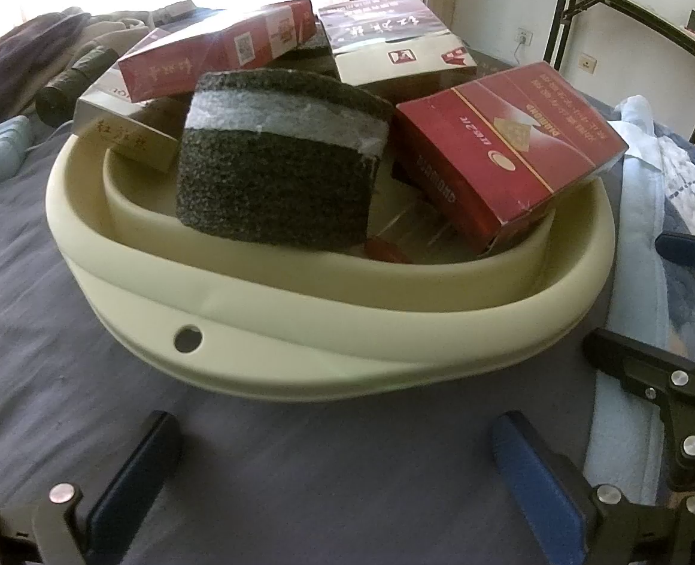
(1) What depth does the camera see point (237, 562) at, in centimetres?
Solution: Estimated at 8.8 centimetres.
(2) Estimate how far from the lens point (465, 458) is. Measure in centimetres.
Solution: Roughly 11.7 centimetres from the viewpoint.
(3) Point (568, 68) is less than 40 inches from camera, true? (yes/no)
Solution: no
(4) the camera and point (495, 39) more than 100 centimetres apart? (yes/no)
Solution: yes
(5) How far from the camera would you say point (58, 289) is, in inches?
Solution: The camera is 5.4 inches from point (58, 289).
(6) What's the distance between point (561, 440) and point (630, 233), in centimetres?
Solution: roughly 14.1 centimetres
